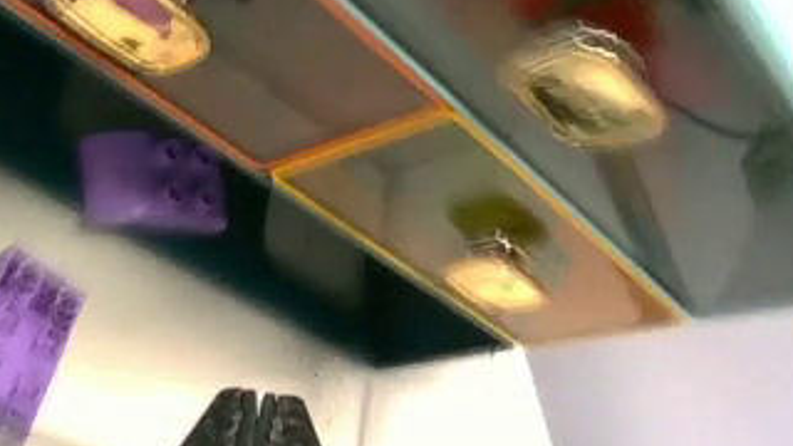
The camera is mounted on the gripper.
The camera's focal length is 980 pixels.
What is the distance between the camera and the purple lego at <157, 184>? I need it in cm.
Approximately 36.2 cm.
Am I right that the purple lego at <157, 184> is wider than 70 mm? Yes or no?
no
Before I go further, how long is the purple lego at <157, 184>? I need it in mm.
Around 55 mm long.
